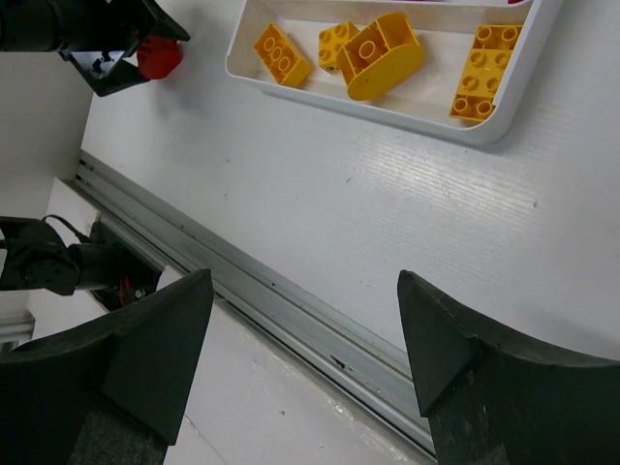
The tray seen at 387,111 lies at a distance from the point at 215,107 of about 9.8 inches.
Relative to the camera, the point at 492,22 sits at a depth of 9.8 inches.
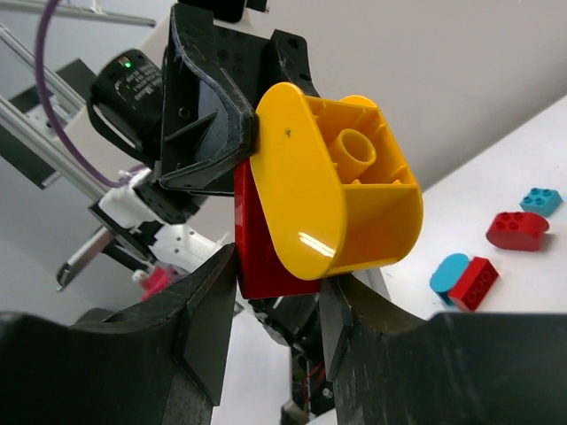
The point at 504,374 lies at a distance from the small teal brick seen at 539,199 of about 20.1 inches.
Relative to the camera, the small teal brick seen at 539,199 sits at a depth of 17.4 inches.
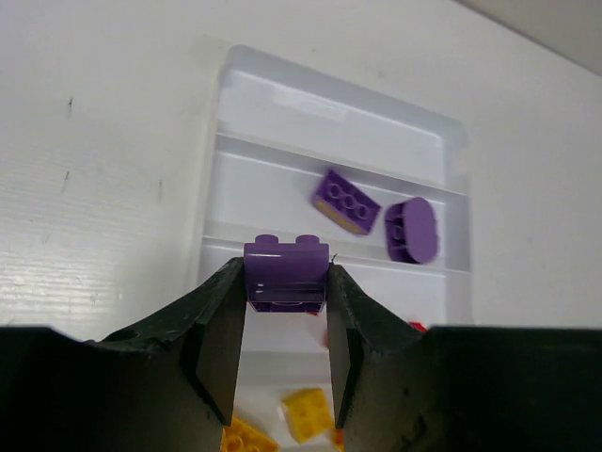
The purple lego seen at 286,271 lies at a distance from the point at 215,200 of about 7.1 inches.
Relative to the camera, the point at 204,133 sits at a depth of 12.2 inches.
